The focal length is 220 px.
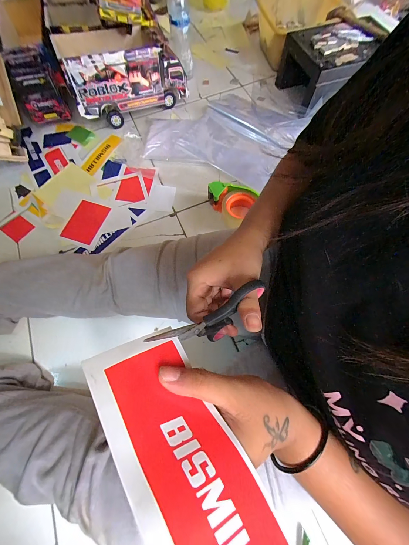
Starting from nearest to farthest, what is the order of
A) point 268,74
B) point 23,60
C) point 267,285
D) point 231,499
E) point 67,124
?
point 231,499, point 267,285, point 23,60, point 67,124, point 268,74

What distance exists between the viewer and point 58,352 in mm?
465

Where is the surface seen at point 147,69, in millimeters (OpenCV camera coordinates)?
(-154, -548, 593)

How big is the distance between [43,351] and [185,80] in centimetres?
83.7

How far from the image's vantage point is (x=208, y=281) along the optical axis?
213 millimetres

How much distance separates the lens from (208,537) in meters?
0.105

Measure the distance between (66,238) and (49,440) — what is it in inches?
16.81

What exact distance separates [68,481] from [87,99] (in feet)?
2.625

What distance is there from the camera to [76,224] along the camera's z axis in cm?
57.4

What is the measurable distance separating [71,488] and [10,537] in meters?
0.243

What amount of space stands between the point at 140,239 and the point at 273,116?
549mm

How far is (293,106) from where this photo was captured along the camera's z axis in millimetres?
680

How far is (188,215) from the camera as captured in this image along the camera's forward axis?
0.591 meters

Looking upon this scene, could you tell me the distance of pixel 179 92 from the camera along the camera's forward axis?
2.251ft

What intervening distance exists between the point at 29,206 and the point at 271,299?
0.660 metres

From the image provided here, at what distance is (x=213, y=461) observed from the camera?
126 mm

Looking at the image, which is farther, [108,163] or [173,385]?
[108,163]

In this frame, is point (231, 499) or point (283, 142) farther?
point (283, 142)

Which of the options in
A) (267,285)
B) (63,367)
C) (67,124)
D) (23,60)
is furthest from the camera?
(67,124)

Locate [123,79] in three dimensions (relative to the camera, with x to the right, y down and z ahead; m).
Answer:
(-0.216, -0.514, 0.585)

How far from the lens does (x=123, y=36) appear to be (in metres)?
0.597

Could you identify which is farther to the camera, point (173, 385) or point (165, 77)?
point (165, 77)

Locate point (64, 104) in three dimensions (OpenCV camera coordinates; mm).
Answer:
(-410, -492, 643)
